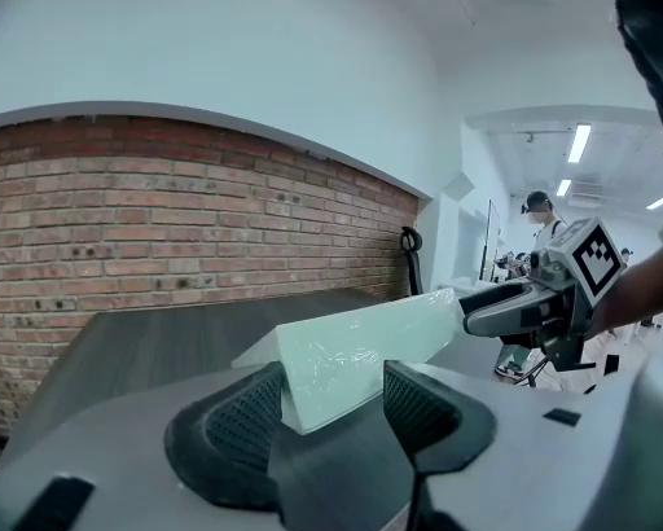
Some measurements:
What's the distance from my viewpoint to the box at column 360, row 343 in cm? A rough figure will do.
11cm

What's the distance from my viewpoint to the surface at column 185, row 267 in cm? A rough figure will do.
63cm

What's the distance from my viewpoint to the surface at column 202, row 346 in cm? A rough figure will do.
44cm

